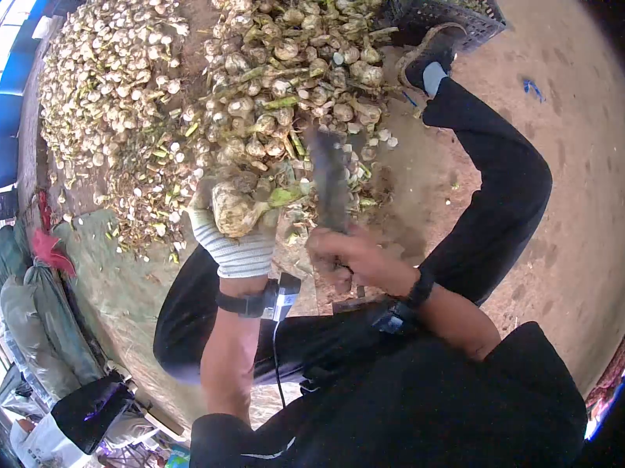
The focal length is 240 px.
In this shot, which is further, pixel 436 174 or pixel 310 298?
pixel 310 298

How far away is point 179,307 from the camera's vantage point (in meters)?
0.367

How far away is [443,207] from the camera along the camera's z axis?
62.5 cm

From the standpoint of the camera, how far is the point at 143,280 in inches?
32.82

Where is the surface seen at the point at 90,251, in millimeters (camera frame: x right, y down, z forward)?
(-1244, 114, 913)

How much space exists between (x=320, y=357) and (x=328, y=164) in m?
0.473

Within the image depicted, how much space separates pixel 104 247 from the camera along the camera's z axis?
85.6cm

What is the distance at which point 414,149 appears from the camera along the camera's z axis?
598 millimetres

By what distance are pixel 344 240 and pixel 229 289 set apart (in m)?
0.156

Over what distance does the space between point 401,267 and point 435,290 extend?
6.6 centimetres

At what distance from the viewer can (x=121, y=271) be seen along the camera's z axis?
85.5 centimetres

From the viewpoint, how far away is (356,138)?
1.979 ft

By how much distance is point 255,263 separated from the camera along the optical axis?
28.5 cm

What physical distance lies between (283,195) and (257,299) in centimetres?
13.6

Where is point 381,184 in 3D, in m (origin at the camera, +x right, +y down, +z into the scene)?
(0.190, -0.134, 0.627)

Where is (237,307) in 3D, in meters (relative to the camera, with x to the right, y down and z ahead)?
(-0.095, 0.096, 0.287)

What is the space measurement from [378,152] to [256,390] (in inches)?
41.87

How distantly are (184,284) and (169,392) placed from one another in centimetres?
126.3

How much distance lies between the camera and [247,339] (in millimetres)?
299
